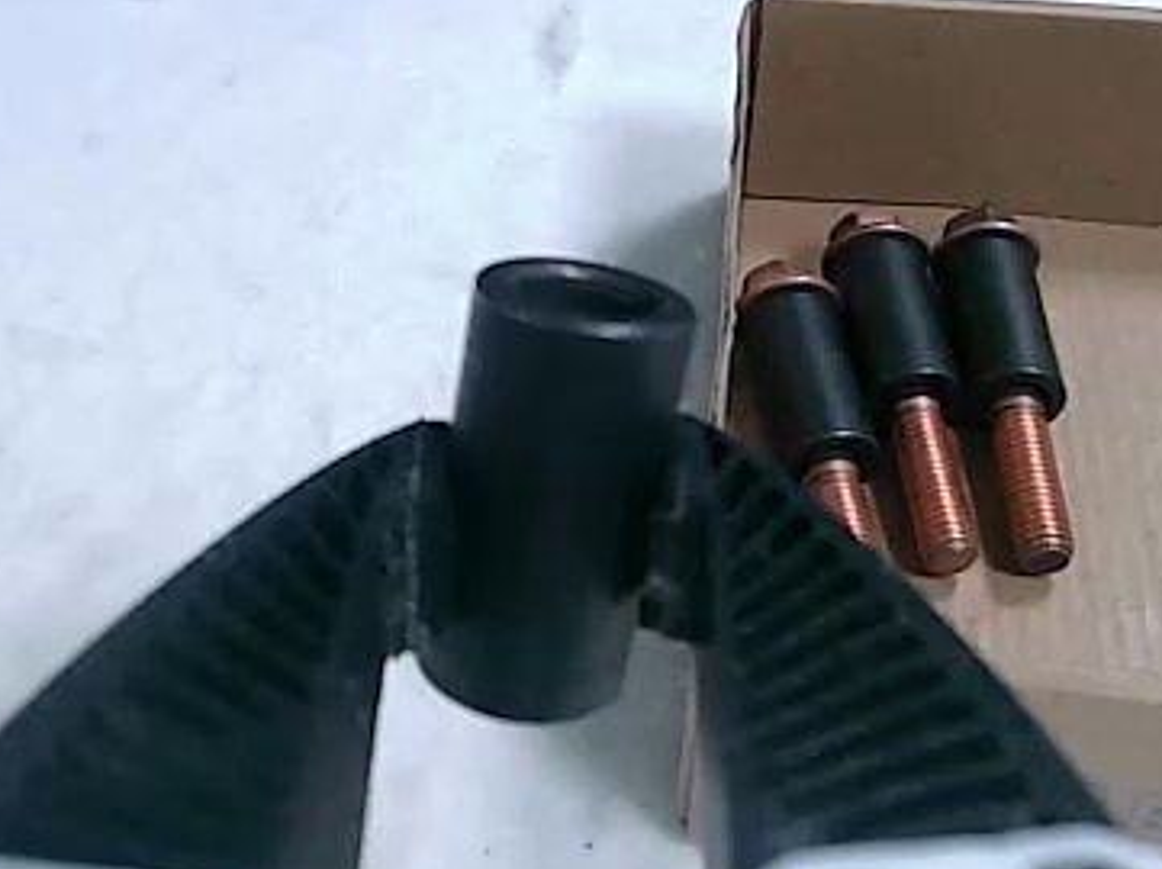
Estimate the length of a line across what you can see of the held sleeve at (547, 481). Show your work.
Real size ≈ 4.2 cm
Edges: (487, 711), (605, 266)
Apparent size = √((605 - 487)² + (711 - 266)²) = 460 px
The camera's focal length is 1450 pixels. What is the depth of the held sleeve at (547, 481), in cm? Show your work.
Distance = focal length · real size / apparent size = 1450 · 4.2 / 460 = 13.2 cm
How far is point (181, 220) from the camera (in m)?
0.301
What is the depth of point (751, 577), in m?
0.111
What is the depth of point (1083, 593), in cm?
23.4
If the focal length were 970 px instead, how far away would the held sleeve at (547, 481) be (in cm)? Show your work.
Distance = focal length · real size / apparent size = 970 · 4.2 / 460 = 8.9 cm
